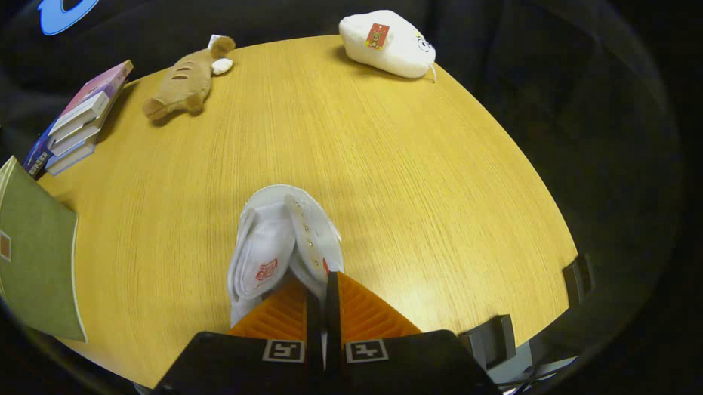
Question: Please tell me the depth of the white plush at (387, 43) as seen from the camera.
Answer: 32.5 cm

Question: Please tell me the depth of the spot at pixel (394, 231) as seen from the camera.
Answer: 23.9 cm

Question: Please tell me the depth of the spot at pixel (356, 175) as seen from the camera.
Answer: 27.8 cm

